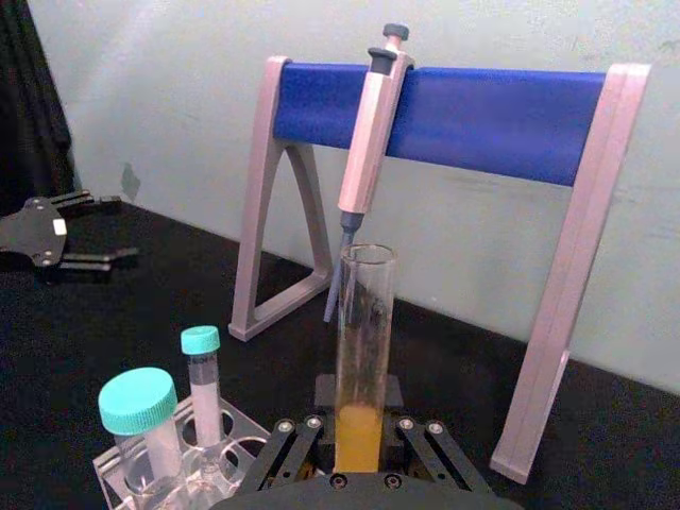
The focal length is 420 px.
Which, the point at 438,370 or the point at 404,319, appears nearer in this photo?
the point at 438,370

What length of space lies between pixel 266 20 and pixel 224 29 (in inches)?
2.97

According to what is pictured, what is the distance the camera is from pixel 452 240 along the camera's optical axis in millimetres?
462

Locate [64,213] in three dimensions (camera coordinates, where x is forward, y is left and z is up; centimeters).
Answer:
(38.7, 25.5, 4.0)

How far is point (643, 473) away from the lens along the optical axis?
0.306 metres

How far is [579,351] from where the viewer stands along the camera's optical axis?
422 mm

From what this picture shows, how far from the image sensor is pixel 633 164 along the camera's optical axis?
1.121 ft

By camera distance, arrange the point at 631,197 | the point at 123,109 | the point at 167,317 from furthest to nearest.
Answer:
the point at 123,109 → the point at 167,317 → the point at 631,197

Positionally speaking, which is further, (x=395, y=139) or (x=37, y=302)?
(x=37, y=302)

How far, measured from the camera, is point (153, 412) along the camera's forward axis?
195 mm

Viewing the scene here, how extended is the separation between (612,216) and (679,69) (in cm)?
11.8

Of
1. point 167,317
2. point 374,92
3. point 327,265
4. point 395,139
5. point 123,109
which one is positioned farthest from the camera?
point 123,109

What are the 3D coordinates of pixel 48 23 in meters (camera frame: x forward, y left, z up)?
(0.777, 0.540, 0.434)

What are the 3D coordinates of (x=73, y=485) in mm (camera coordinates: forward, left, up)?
(287, 182, -159)

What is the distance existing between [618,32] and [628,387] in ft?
1.004

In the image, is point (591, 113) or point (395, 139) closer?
point (591, 113)

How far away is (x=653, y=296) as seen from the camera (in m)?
0.367

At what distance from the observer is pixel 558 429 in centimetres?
34.0

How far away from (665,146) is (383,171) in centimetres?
25.9

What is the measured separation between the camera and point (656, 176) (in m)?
0.336

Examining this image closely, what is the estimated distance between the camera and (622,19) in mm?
313

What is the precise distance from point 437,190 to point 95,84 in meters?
0.679

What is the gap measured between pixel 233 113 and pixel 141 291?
274 millimetres
